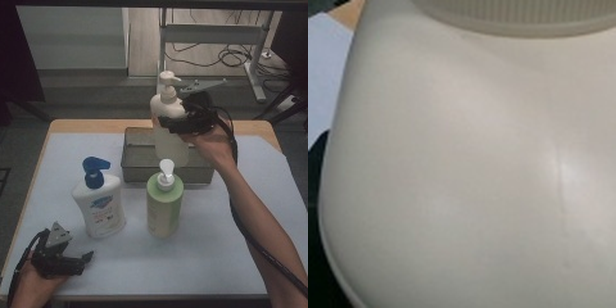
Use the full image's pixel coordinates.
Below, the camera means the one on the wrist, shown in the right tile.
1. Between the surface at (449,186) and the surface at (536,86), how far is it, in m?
0.019m
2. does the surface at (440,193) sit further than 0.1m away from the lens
no
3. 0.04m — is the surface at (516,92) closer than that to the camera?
no
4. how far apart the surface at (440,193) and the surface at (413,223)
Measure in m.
0.005m
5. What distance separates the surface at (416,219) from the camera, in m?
0.061m
